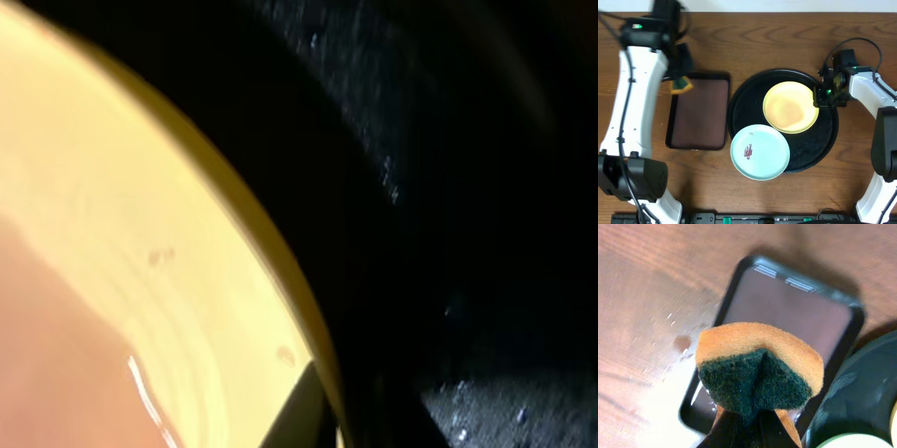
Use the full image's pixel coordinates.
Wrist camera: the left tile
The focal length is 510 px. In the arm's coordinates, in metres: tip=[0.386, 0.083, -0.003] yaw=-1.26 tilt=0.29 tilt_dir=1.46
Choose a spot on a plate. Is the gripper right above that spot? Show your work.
Plate: pixel (34, 245)
Going straight down, the gripper lands at: (342, 389)
Error right in the image ≈ -0.068 m
Error up in the image ≈ 0.023 m
Image right, in the arm's axes = (cos(yaw), sin(yaw)) = (cos(-1.26), sin(-1.26)) = (0.306, -0.952)
Image up, in the arm's axes = (-sin(yaw), cos(yaw)) = (0.952, 0.306)
Move = error right × image right + error up × image up = -0.068 × (0.306, -0.952) + 0.023 × (0.952, 0.306) = (0.001, 0.072) m
Goal = tip + move = (0.386, 0.083) + (0.001, 0.072) = (0.387, 0.155) m
Distance to move = √(0.001² + 0.072²) = 0.072 m
Lined up (within 0.02 m)? 0.072 ≥ 0.02, so no
